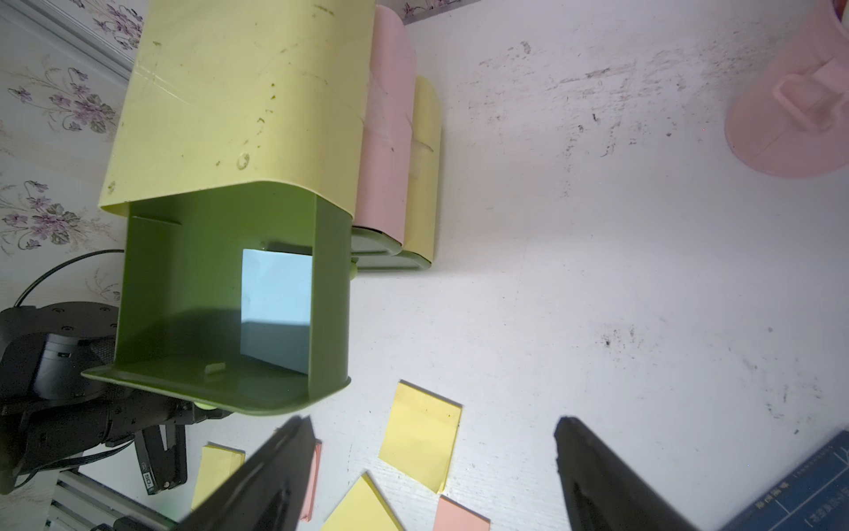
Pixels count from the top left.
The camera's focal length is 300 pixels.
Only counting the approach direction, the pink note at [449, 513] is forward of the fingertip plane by 96 mm.
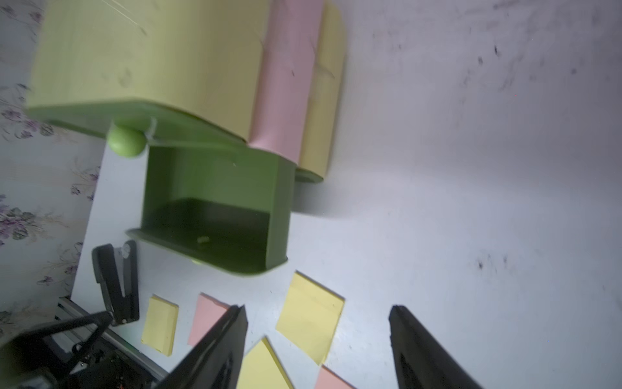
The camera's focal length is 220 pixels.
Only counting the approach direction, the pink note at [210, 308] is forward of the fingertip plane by 176 mm.
